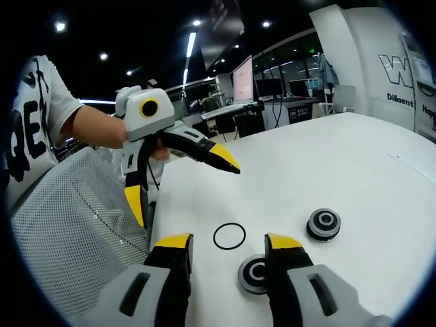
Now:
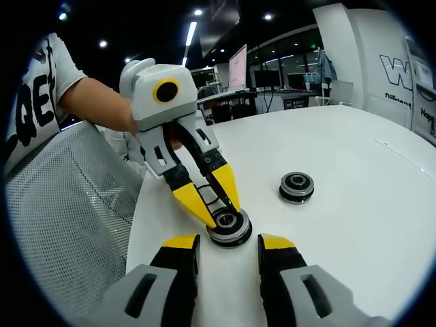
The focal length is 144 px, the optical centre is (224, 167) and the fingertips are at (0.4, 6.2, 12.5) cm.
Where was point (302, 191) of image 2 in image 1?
[330, 232]
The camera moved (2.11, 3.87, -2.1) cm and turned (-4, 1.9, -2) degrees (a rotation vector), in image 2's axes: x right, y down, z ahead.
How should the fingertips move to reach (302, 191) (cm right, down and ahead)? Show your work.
Same point in image 1: (330, 232)
Lens distortion: too large to triangulate
Depth ≈ 14.1 cm
Right of the camera ≈ 8.5 cm
Down from the camera ≈ 2.7 cm
From the fingertips = (right, down, depth) − fingertips = (8.5, 2.7, 14.1) − (0.4, 6.2, 12.5) = (8.1, -3.5, 1.6) cm
Is that point where the fingertips would close? no
